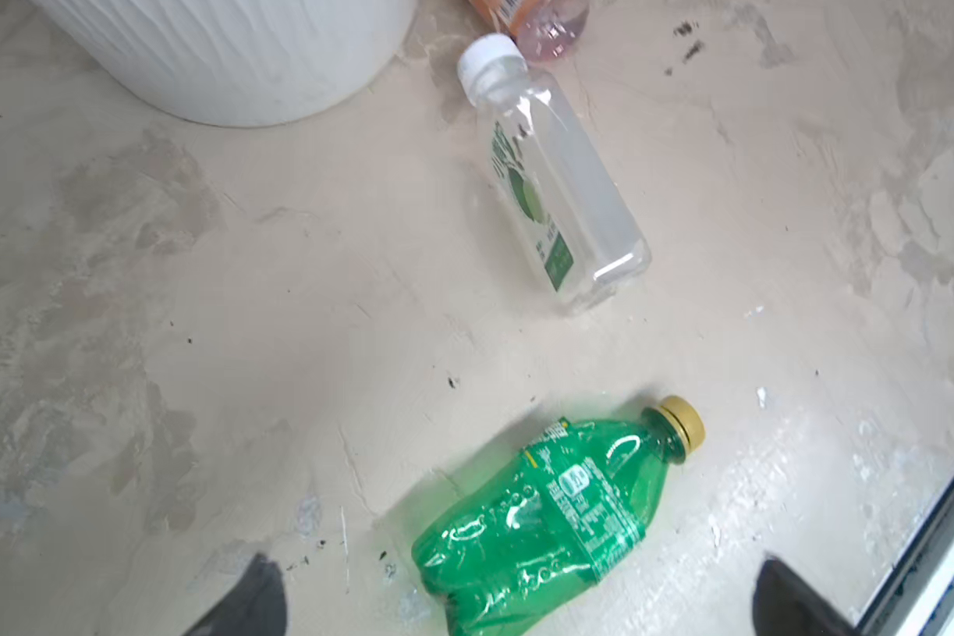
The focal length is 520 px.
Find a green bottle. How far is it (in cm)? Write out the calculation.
Position in the image: (530, 538)
Edge pixels: (446, 608), (692, 407)
Size in the image = √((692 - 446)² + (608 - 407)²) = 318 px
True size ≈ 15.2 cm
Distance from the camera = focal length · true size / size in the image = 520 · 15.2 / 318 = 24.9 cm
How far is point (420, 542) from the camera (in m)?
0.248
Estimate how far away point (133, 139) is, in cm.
32.4
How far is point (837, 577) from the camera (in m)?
0.292
